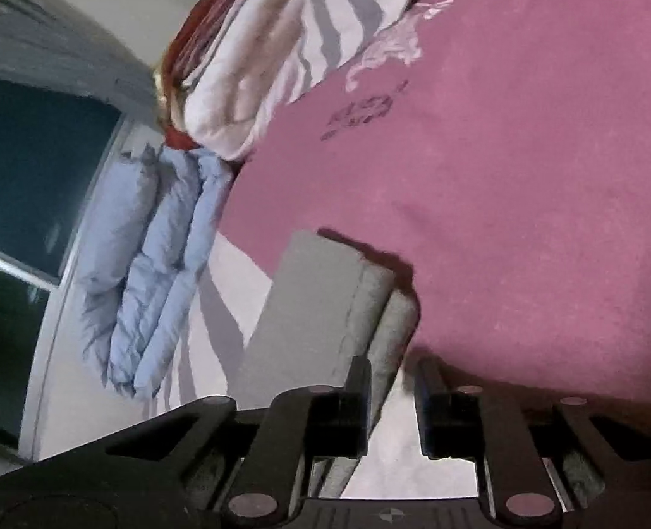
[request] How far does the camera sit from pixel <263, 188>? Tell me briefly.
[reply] Depth: 0.60 m.
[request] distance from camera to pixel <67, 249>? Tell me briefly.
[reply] It's roughly 1.69 m from the lens.
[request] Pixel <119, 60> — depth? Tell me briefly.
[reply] Looks like 1.55 m.
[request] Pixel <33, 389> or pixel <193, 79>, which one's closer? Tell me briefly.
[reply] That's pixel <193, 79>.
